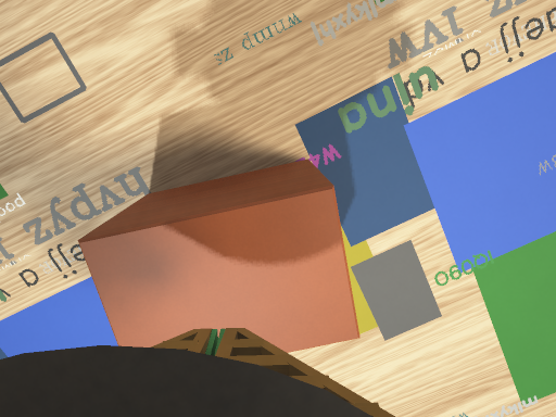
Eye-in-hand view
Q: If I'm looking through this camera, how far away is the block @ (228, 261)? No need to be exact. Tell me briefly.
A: Roughly 116 millimeters from the viewpoint.
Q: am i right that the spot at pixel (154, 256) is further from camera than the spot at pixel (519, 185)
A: Nope.
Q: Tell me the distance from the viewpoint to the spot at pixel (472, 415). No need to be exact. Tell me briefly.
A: Maybe 226 millimeters.
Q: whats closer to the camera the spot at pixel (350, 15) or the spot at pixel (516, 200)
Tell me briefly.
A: Closer: the spot at pixel (350, 15)
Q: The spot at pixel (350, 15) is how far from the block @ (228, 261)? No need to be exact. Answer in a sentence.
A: My estimate is 128 millimeters.
